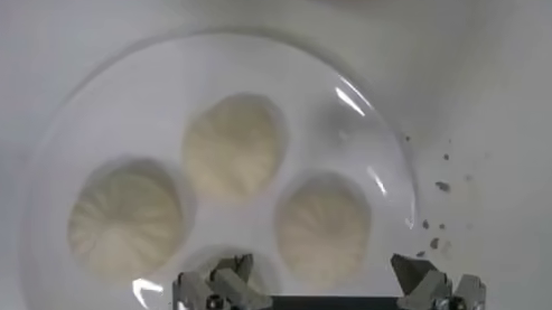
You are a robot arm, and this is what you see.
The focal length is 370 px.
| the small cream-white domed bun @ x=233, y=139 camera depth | 32.0 cm |
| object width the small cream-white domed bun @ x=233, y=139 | 8.4 cm |
